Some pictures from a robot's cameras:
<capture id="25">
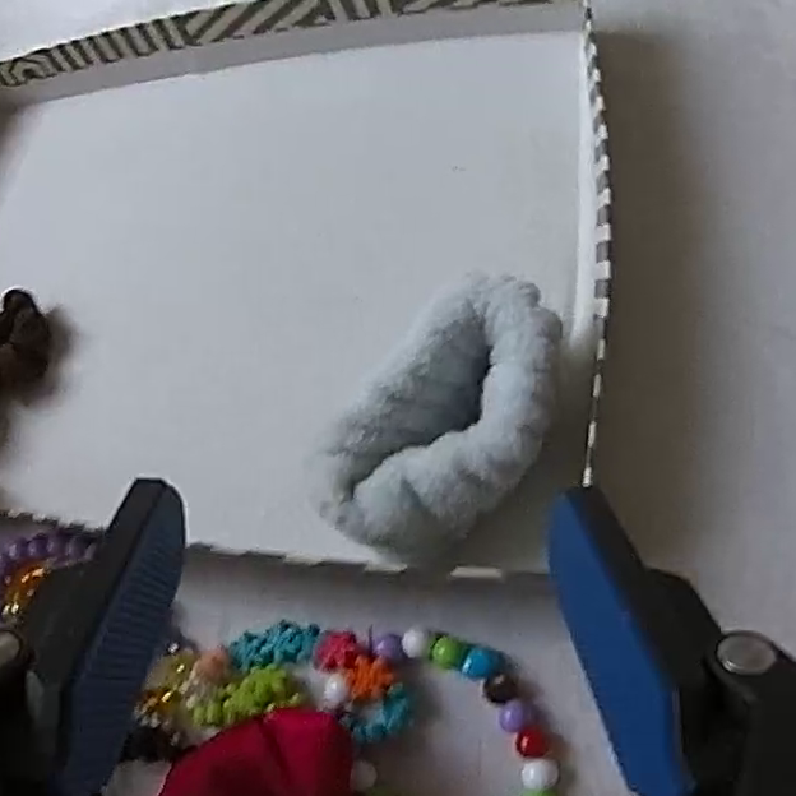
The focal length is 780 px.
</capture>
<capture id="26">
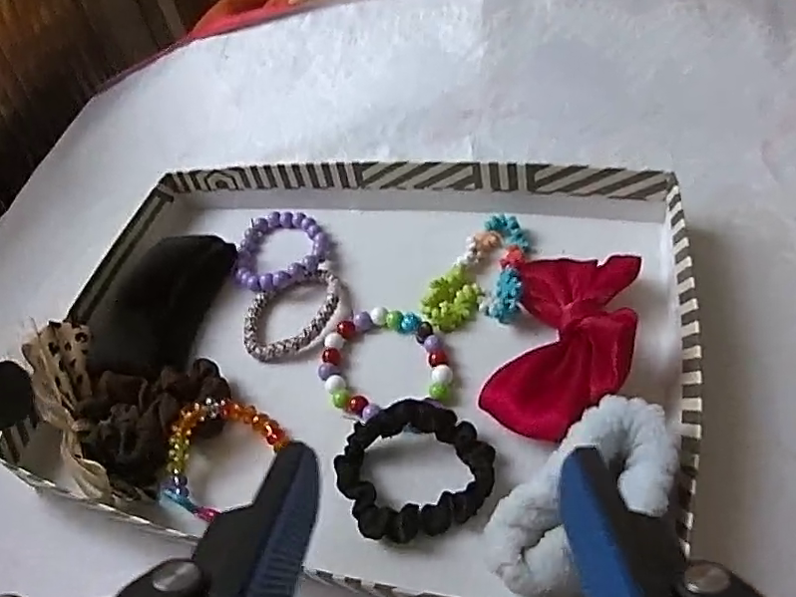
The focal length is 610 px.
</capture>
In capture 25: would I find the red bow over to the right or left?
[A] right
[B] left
[B] left
